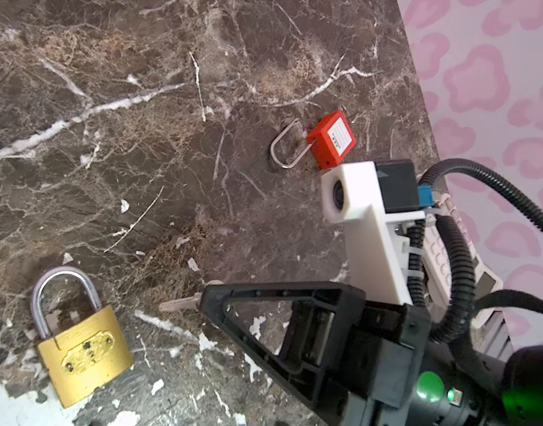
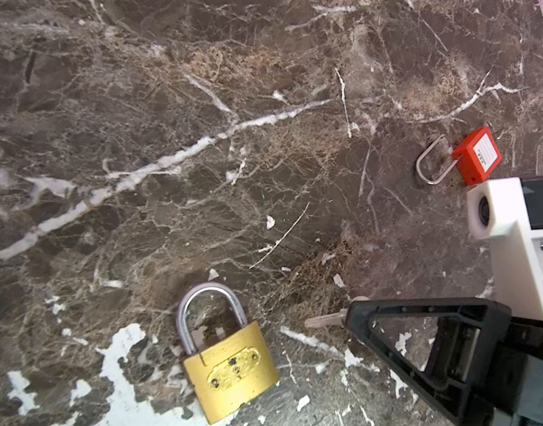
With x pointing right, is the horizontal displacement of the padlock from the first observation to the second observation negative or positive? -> positive
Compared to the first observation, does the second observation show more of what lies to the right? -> no
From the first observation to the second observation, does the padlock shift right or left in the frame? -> right
